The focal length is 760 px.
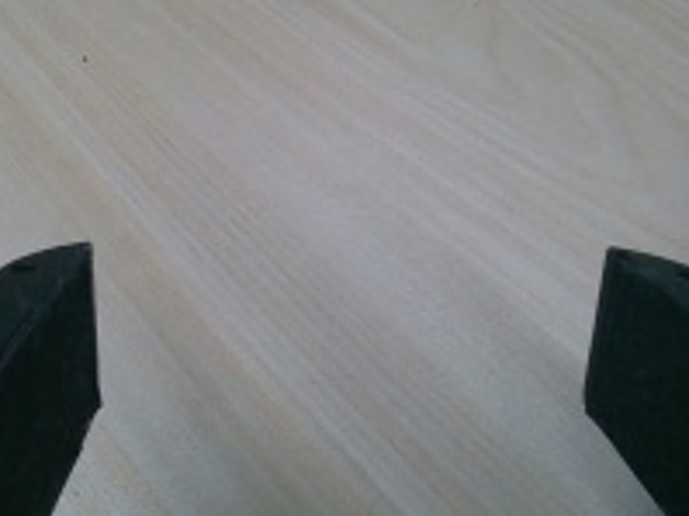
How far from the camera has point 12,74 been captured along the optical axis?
0.198 m

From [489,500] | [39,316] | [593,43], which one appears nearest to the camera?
[39,316]

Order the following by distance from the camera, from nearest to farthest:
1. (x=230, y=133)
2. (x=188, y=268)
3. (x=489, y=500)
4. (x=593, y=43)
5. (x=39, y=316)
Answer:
1. (x=39, y=316)
2. (x=489, y=500)
3. (x=188, y=268)
4. (x=230, y=133)
5. (x=593, y=43)

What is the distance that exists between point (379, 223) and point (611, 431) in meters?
0.082

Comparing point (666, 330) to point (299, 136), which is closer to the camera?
point (666, 330)

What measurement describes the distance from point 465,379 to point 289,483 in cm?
4.1

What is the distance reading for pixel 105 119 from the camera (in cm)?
18.9

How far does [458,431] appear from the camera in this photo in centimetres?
14.8

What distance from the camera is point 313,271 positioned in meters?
0.166

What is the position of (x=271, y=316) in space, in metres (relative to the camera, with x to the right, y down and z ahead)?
(-0.016, 0.012, 0.160)

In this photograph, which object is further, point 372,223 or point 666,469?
point 372,223

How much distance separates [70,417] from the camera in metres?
0.088

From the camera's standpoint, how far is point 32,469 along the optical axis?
0.076 meters

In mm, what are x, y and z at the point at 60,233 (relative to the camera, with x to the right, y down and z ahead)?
(-66, -6, 169)

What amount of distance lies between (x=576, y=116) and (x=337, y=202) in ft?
0.216

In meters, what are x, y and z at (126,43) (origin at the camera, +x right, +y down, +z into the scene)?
(-0.061, -0.060, 0.205)

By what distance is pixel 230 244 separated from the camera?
0.169 meters

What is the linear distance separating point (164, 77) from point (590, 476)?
13.9 cm

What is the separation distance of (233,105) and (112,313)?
0.066m

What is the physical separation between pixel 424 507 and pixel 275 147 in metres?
0.092

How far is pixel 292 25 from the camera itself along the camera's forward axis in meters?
0.210

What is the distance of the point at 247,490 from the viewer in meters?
0.140

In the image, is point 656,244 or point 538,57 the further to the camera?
point 538,57
